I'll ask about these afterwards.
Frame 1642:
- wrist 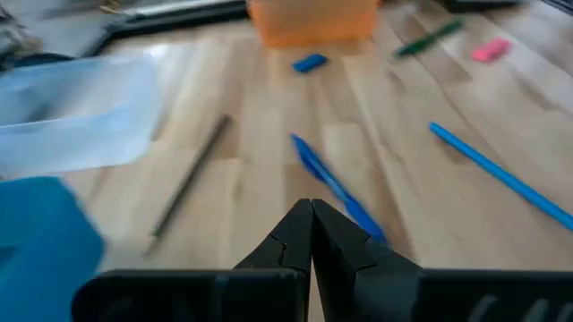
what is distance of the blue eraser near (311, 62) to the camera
approximately 388 millimeters
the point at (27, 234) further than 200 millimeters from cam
yep
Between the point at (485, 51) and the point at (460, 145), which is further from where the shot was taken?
the point at (485, 51)
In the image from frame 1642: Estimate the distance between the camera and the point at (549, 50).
approximately 342 millimeters
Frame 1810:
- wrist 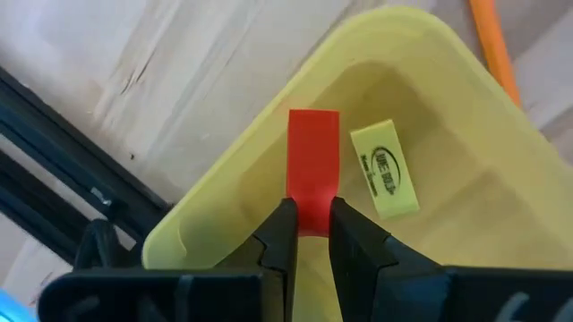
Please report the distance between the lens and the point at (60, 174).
approximately 177 millimeters
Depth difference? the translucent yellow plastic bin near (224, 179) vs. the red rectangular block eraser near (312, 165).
approximately 69 millimeters
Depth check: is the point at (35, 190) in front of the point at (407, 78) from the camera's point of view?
nope
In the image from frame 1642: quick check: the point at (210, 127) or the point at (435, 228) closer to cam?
the point at (435, 228)
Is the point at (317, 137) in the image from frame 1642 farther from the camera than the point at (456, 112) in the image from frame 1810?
yep
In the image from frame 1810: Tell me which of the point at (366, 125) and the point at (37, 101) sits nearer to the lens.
the point at (366, 125)
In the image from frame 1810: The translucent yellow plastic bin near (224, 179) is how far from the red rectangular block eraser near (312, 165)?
approximately 82 millimeters
